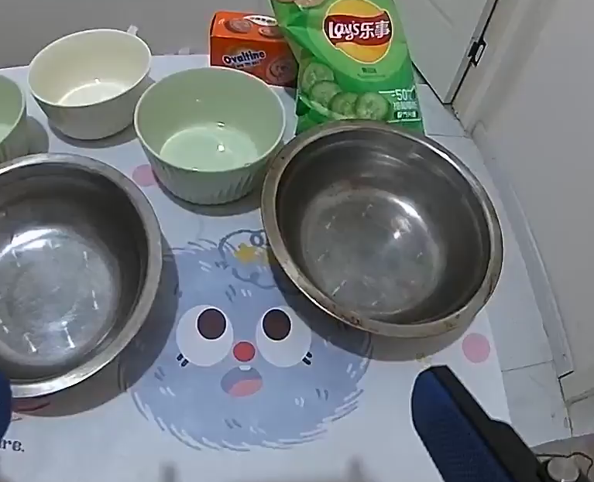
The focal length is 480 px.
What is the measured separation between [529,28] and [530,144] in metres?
0.34

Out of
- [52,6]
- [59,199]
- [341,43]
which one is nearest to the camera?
[59,199]

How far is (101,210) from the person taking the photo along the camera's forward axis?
0.33 metres

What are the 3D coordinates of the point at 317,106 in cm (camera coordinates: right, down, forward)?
(1.9, -11.1, 38.5)

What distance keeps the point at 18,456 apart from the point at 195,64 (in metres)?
0.40

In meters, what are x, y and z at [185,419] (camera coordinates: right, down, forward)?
(-0.069, 0.117, 0.289)

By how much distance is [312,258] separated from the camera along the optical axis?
1.210ft

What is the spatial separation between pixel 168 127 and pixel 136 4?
0.76m

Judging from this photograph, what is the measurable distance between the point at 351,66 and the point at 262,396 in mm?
266

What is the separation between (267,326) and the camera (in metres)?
0.33

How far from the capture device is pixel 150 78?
17.62 inches

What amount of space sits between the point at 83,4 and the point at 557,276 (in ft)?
4.61

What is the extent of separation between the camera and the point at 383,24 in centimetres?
38.3

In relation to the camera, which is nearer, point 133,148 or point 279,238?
point 279,238

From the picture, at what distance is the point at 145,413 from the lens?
0.938ft

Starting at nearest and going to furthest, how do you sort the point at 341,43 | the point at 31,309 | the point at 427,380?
the point at 427,380 < the point at 31,309 < the point at 341,43

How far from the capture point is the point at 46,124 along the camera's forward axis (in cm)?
40.0

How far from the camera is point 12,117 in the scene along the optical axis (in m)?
0.37

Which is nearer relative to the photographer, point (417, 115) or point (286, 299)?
point (286, 299)

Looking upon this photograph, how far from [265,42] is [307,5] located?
2.68 inches

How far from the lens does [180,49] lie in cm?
108.5

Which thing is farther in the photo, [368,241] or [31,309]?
[368,241]

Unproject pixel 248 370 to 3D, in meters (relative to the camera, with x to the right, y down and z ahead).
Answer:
(-0.031, 0.088, 0.314)
